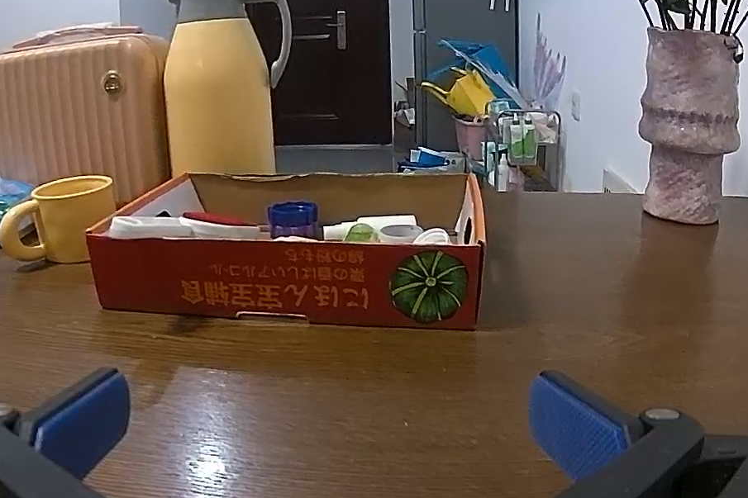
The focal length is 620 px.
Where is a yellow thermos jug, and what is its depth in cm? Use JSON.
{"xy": [216, 78], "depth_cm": 72.5}
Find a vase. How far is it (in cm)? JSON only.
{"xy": [690, 101], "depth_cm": 62.2}
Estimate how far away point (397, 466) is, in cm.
31.4
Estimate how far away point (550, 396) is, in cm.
12.2
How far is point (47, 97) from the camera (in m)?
0.740
